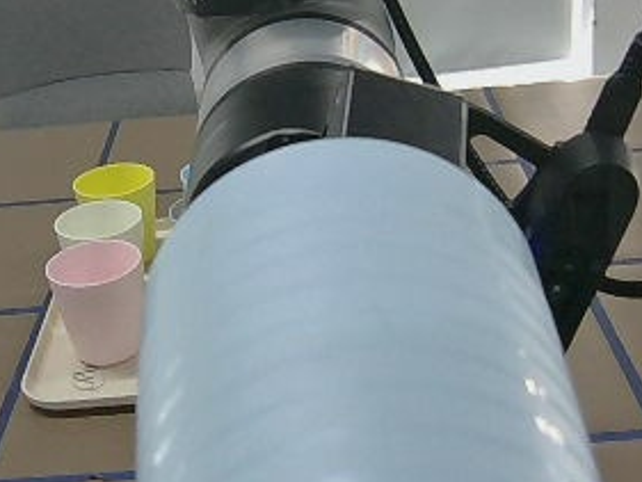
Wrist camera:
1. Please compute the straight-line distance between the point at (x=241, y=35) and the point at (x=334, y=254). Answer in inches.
The segment joining the point at (x=241, y=35) and the point at (x=334, y=254) has a length of 8.5 inches.
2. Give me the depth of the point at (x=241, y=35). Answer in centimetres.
The estimated depth of the point at (x=241, y=35) from the camera is 35.7 centimetres.
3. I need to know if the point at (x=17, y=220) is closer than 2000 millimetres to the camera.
yes
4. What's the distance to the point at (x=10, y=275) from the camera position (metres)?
Along the camera's viewing axis, the point at (x=10, y=275) is 1.018 metres out.
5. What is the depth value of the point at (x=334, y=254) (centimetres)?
Seen from the camera, the point at (x=334, y=254) lies at a depth of 15.5 centimetres.
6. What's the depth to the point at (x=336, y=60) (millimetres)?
The range from the camera to the point at (x=336, y=60) is 317 millimetres.
